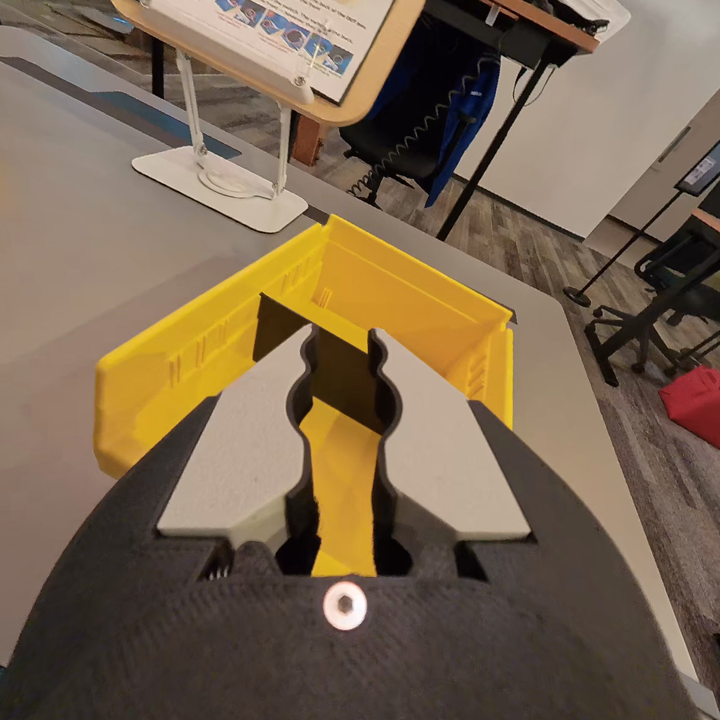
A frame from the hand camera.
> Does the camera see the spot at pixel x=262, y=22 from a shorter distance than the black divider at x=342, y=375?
no
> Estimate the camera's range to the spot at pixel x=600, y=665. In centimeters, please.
4.6 cm
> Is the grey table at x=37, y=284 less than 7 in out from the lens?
no
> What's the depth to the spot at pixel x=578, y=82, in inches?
139.8 in
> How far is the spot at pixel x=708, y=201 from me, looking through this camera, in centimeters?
220.9 cm
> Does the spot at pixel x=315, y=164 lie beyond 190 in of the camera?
no
